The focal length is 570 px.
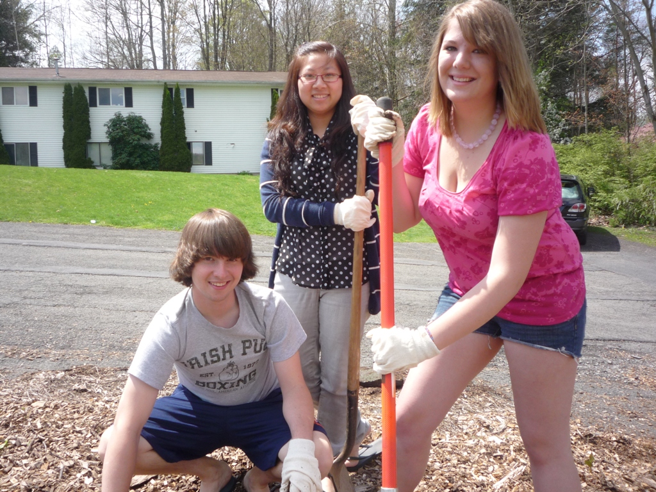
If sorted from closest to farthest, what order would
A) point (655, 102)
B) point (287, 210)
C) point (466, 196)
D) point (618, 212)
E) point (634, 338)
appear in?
point (466, 196) < point (287, 210) < point (634, 338) < point (618, 212) < point (655, 102)

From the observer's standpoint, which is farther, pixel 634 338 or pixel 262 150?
pixel 634 338

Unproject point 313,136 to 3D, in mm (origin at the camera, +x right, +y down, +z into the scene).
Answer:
(-71, -541, 2830)

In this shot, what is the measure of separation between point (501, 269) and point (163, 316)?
52.7 inches

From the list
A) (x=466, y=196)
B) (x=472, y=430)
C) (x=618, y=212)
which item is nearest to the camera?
(x=466, y=196)

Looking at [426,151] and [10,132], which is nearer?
[426,151]

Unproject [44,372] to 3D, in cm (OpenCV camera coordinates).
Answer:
(-195, 87, 393)

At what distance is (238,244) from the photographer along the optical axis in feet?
7.59

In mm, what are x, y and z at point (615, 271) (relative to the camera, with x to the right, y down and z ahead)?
(5011, 451, 9938)

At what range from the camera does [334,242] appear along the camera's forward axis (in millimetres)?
2766

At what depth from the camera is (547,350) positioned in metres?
1.99

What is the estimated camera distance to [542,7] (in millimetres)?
21500

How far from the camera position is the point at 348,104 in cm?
285

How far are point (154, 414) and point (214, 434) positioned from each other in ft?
0.89

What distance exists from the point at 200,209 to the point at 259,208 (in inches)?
68.7

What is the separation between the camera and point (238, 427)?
2.42 meters

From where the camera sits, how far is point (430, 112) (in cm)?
222

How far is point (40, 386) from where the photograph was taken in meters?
3.65

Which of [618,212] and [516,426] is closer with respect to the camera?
[516,426]

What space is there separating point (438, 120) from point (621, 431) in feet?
8.31

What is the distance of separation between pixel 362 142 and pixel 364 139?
0.46ft

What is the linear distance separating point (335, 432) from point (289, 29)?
35717 millimetres

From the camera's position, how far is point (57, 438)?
2938 mm
